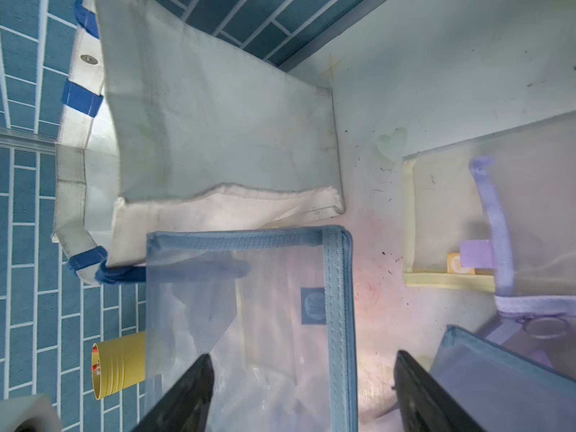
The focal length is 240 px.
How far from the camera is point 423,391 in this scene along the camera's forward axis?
6.9 centimetres

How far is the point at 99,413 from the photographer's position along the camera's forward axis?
0.647m

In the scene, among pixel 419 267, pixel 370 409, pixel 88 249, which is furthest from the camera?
pixel 88 249

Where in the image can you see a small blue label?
(313,305)

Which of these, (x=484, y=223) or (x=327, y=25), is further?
(x=327, y=25)

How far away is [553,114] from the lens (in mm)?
179

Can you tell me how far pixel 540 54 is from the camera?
186mm

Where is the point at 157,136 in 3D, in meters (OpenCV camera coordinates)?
(-0.086, -0.049, 0.166)

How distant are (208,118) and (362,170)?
176 mm

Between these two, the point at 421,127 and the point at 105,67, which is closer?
the point at 105,67

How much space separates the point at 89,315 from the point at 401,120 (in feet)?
2.741

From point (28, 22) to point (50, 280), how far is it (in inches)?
20.97

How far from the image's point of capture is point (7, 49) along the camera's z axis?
37.9 cm

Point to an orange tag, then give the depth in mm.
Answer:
(456, 264), 213 mm

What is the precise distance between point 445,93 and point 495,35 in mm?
51

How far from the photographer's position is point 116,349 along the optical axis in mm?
573

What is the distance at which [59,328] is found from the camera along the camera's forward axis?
617mm

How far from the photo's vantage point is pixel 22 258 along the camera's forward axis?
590 millimetres

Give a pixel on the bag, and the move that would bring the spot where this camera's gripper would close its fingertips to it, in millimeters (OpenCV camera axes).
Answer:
(229, 123), offset (-54, -127, 120)

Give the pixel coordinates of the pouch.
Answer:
(247, 300)

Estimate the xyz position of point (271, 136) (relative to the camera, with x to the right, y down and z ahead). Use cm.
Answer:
(-1.6, -7.3, 24.5)
